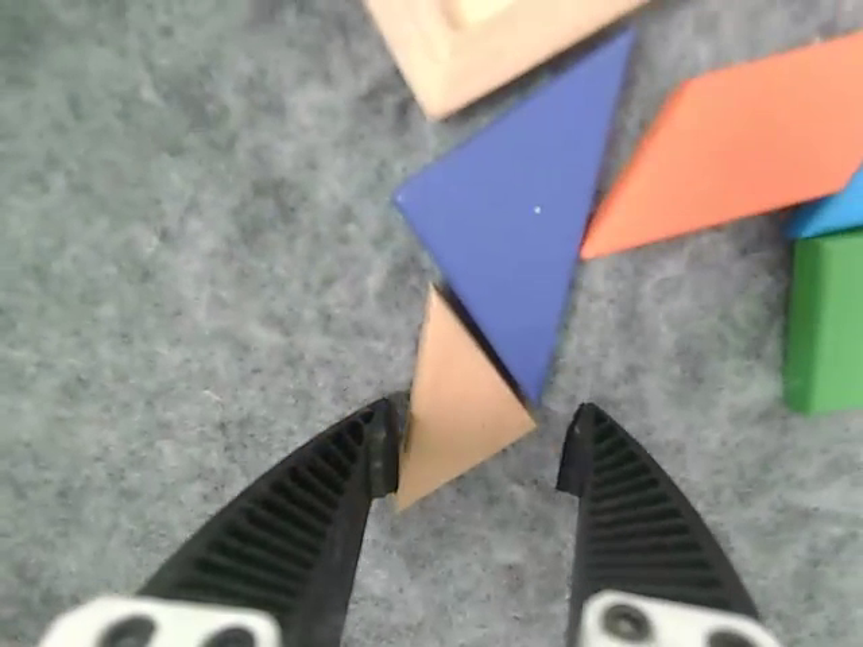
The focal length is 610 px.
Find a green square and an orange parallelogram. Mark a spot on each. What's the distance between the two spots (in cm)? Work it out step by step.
Green square: pixel (824, 324), depth ~ 11.5 cm
Orange parallelogram: pixel (735, 140), depth ~ 10.5 cm
Offset across the image ~ 3.8 cm
Depth offset = 11.5 - 10.5 = 1.0 cm
Straight-line distance = sqrt(offset across the image**2 + depth offset**2) = sqrt(3.8**2 + 1.0**2) = 3.9 cm
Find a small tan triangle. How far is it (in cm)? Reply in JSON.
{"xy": [452, 413], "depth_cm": 11.5}
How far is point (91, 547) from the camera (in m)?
0.128
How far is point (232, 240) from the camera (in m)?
0.111
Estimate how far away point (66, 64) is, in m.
0.100
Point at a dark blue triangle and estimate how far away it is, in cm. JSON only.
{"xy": [533, 241], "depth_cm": 10.7}
